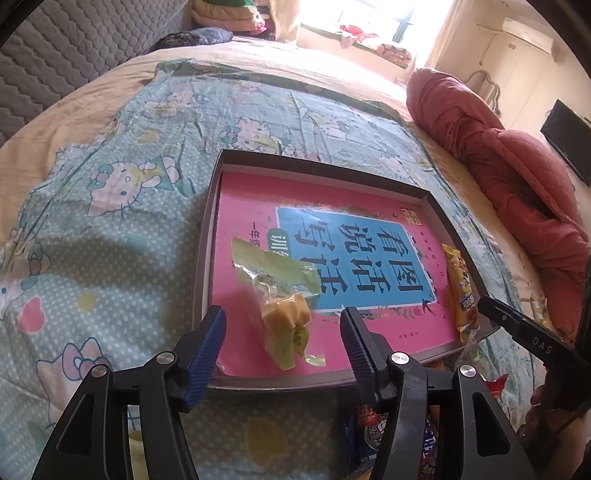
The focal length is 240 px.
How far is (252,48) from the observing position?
2.829 ft

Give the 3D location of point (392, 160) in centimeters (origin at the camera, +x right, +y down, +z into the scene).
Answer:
(19.1, -15.6, 43.0)

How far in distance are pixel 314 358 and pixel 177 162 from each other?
245mm

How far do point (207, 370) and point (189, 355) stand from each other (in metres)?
0.012

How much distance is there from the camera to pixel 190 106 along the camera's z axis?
1.116ft

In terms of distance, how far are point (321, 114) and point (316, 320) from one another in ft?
1.410

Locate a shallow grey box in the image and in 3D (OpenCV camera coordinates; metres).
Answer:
(322, 167), at (0.032, -0.085, 0.274)

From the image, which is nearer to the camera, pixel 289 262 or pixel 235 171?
pixel 289 262

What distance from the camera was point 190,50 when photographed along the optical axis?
2.052ft

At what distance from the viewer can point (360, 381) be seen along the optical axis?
7.7cm

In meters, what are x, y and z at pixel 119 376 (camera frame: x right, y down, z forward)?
(-0.061, 0.047, 0.057)

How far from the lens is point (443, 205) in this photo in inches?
15.28

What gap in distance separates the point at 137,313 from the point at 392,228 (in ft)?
0.916

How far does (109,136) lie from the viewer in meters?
0.234

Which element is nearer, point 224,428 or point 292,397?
point 224,428

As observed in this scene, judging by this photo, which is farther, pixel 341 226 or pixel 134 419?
pixel 341 226

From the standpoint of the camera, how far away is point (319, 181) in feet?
0.939

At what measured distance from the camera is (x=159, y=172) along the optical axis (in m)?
0.226
